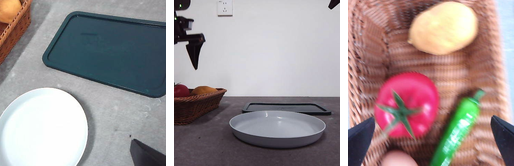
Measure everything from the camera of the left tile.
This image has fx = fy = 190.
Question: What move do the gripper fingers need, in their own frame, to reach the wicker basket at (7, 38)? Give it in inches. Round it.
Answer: left by 5 inches, then up by 2 inches, then forward by 15 inches

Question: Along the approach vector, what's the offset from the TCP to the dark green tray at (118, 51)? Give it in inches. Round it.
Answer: 12 inches

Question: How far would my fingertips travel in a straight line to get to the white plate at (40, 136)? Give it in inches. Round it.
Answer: 9 inches

